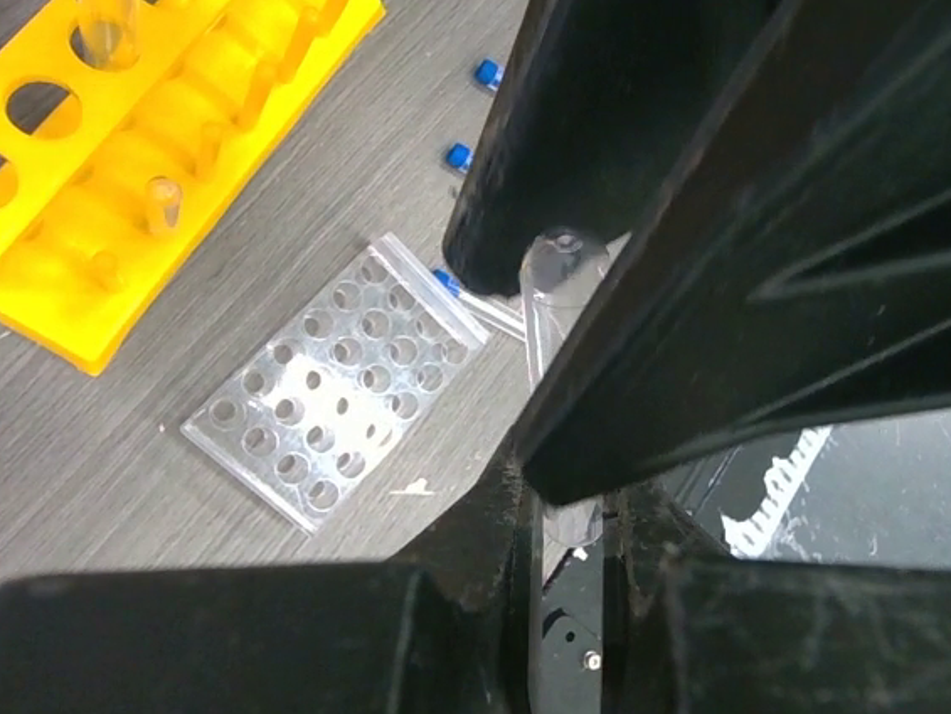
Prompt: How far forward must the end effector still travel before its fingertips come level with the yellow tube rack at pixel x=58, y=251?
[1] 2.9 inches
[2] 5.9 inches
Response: 2

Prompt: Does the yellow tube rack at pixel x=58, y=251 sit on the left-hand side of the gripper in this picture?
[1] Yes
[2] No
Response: 1

